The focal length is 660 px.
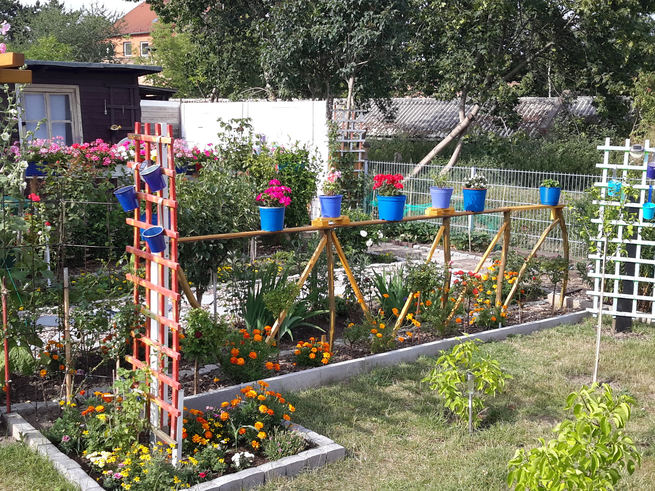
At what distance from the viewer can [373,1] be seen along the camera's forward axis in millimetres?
12970

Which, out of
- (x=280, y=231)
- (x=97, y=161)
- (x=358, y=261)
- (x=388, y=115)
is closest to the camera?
(x=280, y=231)

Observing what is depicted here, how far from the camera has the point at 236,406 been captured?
12.9 feet

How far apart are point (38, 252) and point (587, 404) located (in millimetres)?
3712

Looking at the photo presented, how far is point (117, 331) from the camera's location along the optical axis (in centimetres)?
380

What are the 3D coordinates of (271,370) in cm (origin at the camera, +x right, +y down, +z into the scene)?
(-40, 89, 470)

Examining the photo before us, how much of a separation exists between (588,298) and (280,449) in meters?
4.97

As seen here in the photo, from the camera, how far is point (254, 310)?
5145mm

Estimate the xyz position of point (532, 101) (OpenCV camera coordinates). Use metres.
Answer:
(7.65, -5.37, 25.19)

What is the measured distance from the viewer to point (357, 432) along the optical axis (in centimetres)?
404

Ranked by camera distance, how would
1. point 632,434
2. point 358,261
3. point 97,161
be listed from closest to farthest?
point 632,434, point 358,261, point 97,161

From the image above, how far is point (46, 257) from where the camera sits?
5.43 m

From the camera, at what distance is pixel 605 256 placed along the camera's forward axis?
4739 mm

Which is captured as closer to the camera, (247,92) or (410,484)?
(410,484)

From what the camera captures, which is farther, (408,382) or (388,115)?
(388,115)

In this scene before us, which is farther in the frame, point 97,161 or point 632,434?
point 97,161

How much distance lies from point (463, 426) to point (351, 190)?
277 inches

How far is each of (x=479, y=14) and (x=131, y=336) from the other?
13231 millimetres

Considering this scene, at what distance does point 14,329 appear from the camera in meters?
4.01

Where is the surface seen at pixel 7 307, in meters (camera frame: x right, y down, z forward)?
(-1.98, 0.38, 4.00)

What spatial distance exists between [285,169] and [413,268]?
155 inches

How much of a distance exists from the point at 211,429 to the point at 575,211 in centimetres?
559

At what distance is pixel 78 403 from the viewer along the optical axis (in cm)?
406
